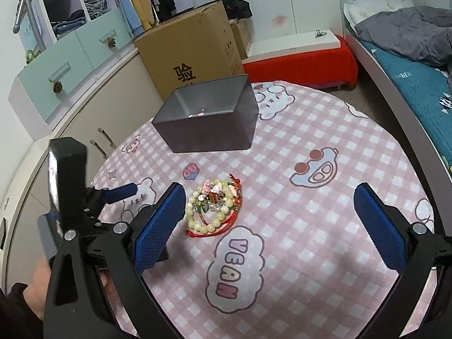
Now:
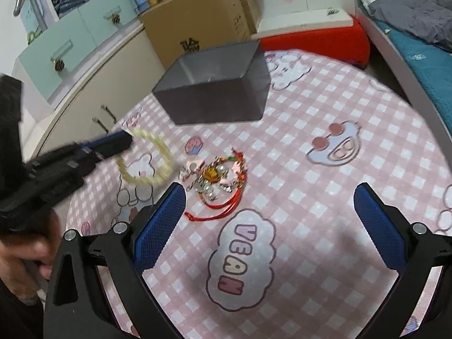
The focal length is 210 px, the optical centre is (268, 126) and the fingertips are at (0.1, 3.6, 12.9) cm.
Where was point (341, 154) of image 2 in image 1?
[320, 177]
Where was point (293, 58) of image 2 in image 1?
[279, 88]
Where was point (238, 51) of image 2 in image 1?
[229, 84]
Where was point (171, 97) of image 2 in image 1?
[168, 128]
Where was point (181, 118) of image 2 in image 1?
[178, 147]
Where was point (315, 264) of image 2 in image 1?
[299, 270]
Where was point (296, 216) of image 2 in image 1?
[281, 230]
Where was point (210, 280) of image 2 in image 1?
[209, 288]
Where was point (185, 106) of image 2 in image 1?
[181, 136]
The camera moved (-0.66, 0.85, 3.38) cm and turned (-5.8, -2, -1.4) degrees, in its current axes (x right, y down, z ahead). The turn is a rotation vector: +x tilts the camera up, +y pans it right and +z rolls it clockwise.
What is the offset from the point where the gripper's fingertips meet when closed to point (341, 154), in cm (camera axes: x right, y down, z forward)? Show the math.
In image 1: (320, 177)
Lens distortion: too large to triangulate
Depth by eye ~ 20.3 cm
Right of the camera ~ 7.4 cm
Down from the camera ~ 2.9 cm
From the fingertips = (right, down, depth) - fingertips = (7.4, 2.9, 20.3) - (0.1, 3.6, 12.9) = (7.3, -0.7, 7.4) cm
Would the fingertips close on that exact spot? no
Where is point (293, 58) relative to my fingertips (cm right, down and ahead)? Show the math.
In image 1: (279, 88)
Lens distortion: small
Corrected for the turn = (279, 88) rotated by (5.8, 2, 1.4) degrees = (288, 66)
Parallax in y = 66 - 58 = 8 px, too small to triangulate
Depth by eye ~ 33.3 cm
Right of the camera ~ 4.1 cm
Down from the camera ~ -11.3 cm
From the fingertips = (right, down, depth) - fingertips = (4.1, -11.3, 33.3) - (0.1, 3.6, 12.9) = (4.0, -14.9, 20.4) cm
Would the fingertips close on that exact spot? no
